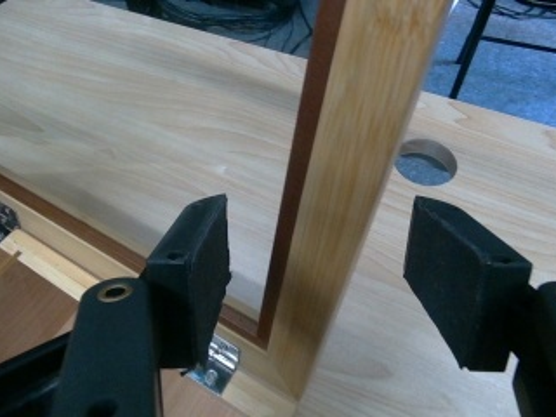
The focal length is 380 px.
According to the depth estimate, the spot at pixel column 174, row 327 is 74 millimeters from the camera.
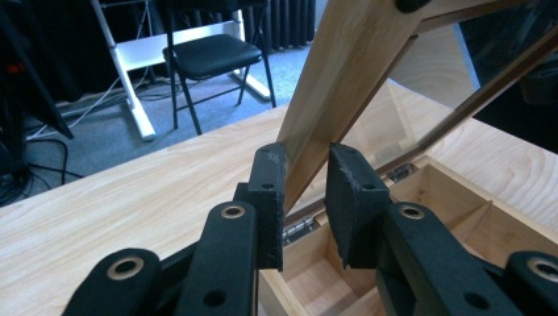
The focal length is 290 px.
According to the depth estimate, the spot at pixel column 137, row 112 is 1659 millimeters from the camera.
